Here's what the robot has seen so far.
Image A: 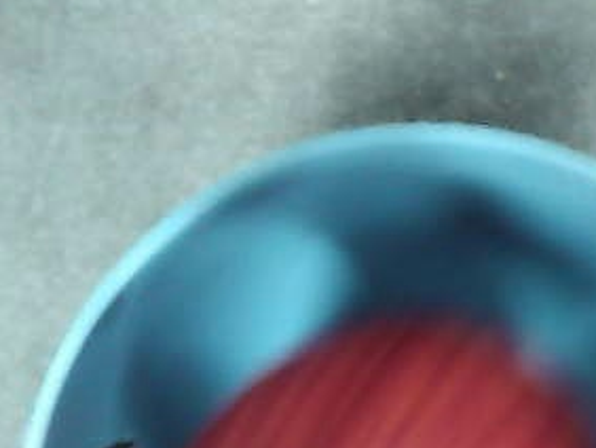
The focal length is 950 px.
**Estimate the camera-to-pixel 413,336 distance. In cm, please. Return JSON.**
{"result_cm": 13.8}

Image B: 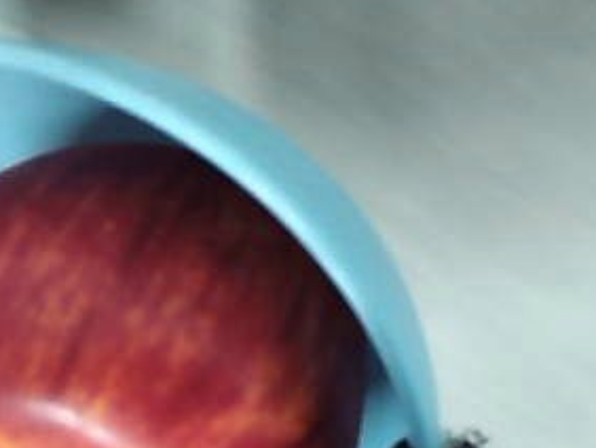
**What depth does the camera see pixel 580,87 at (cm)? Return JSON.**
{"result_cm": 23.8}

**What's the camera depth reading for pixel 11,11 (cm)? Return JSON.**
{"result_cm": 29.5}

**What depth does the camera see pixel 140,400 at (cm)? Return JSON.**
{"result_cm": 12.0}

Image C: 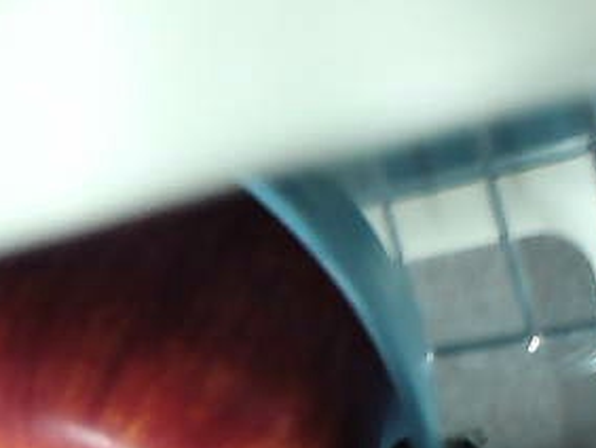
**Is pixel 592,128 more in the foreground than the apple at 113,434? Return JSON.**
{"result": false}

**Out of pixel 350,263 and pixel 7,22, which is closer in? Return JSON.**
{"result": "pixel 7,22"}

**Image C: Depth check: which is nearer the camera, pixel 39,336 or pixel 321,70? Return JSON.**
{"result": "pixel 321,70"}

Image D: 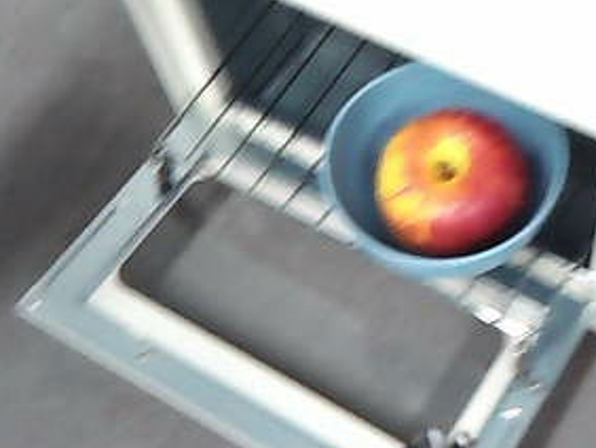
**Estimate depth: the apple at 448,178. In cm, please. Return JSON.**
{"result_cm": 44.9}

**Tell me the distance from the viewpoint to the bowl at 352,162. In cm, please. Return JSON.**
{"result_cm": 48.7}

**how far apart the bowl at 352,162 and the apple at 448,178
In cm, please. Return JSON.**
{"result_cm": 5.9}

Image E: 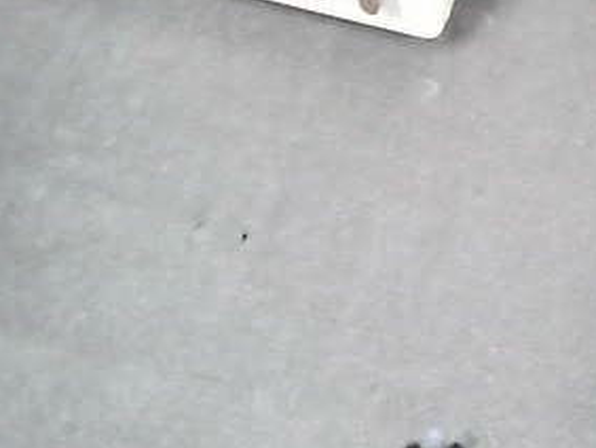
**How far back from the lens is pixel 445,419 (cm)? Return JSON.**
{"result_cm": 44.3}

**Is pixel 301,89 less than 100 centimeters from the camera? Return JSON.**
{"result": true}

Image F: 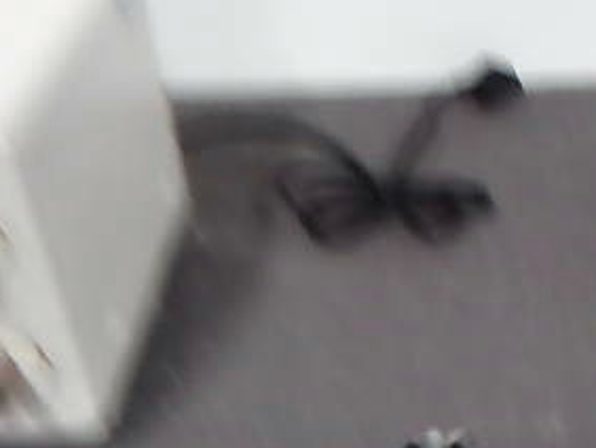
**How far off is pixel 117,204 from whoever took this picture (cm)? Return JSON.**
{"result_cm": 49.0}

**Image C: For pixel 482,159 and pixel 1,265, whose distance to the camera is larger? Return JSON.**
{"result": "pixel 482,159"}

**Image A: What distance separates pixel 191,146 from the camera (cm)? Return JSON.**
{"result_cm": 20.6}

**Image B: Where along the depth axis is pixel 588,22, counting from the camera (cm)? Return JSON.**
{"result_cm": 23.5}

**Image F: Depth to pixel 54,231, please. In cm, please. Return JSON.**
{"result_cm": 40.8}

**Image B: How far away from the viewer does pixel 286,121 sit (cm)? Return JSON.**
{"result_cm": 26.9}

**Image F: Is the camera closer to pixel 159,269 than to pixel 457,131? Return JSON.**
{"result": true}

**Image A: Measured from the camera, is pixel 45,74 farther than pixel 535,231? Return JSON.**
{"result": true}

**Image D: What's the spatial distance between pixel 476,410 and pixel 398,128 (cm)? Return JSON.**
{"result_cm": 15.7}

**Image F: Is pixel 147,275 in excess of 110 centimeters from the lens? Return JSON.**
{"result": false}

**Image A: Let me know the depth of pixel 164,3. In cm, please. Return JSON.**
{"result_cm": 20.6}

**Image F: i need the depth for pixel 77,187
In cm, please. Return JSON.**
{"result_cm": 43.7}

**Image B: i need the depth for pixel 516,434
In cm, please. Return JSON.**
{"result_cm": 26.0}

